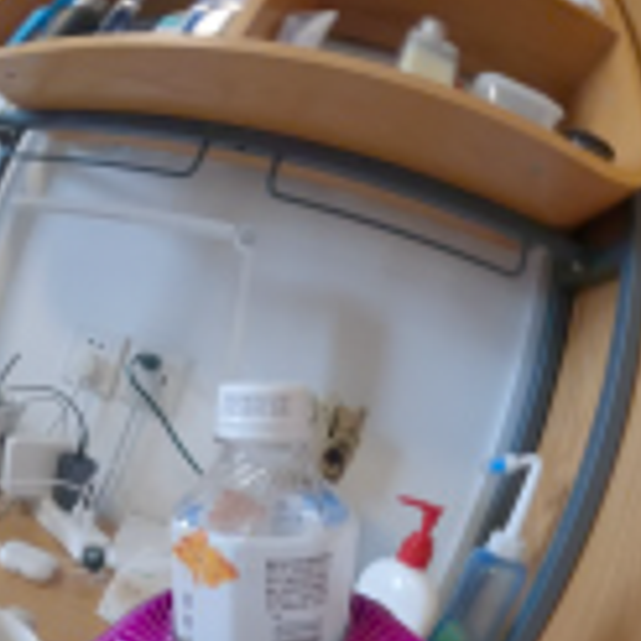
Which one's nearer, the red nozzle located at (414, 549) or the point at (117, 372)?
(A) the point at (117, 372)
(B) the red nozzle located at (414, 549)
Answer: B
how far away is the point at (596, 534) from the camera in this shot
(A) 13.0 inches
(B) 6.0 inches
(C) 8.8 inches
(D) 4.1 inches
Answer: A
Which one is less deep in the scene, the point at (2, 65) or the point at (127, 247)?
(A) the point at (127, 247)
(B) the point at (2, 65)
Answer: B
Farther one, the point at (555, 216) or the point at (398, 362)?
(A) the point at (398, 362)
(B) the point at (555, 216)
Answer: A
Please determine how far apart the point at (65, 263) and the red nozzle located at (414, 549) are.
(A) 22.8 inches
(B) 49.5 inches
(C) 10.5 inches
Answer: A
Please report the distance between the lens and the point at (65, 263).
(A) 22.9 inches
(B) 42.4 inches
Answer: A
How much distance lies between the point at (398, 362) and the point at (2, 65), point to point?
(A) 24.4 inches
(B) 44.5 inches
Answer: A
